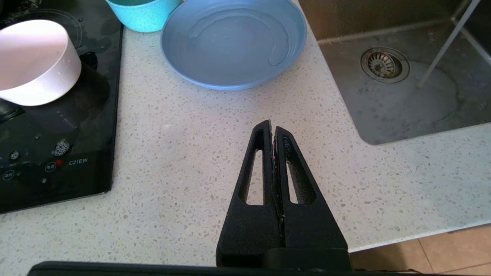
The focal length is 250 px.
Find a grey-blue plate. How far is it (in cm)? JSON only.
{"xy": [234, 39], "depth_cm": 38.8}
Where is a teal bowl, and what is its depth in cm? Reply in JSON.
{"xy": [142, 14], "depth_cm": 37.2}
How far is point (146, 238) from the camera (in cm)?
25.4
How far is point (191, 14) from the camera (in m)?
0.40
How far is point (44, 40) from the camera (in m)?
0.37
